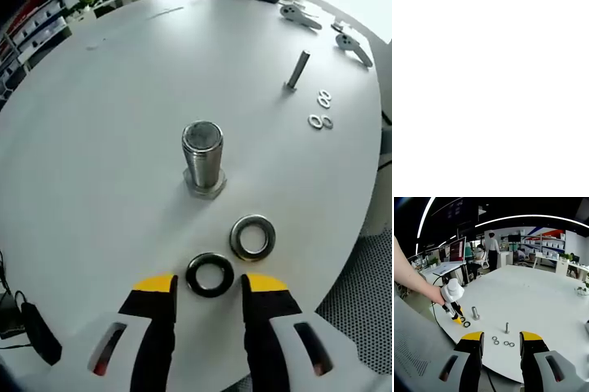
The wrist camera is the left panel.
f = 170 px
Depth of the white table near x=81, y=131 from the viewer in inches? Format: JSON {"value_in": 6.4}
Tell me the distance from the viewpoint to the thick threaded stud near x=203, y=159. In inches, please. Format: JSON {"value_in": 3.1}
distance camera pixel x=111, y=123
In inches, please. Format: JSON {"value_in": 6.3}
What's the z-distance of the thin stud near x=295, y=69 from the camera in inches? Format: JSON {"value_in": 4.8}
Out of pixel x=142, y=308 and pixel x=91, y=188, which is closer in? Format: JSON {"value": "pixel x=142, y=308"}
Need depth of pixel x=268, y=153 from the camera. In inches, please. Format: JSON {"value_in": 5.4}
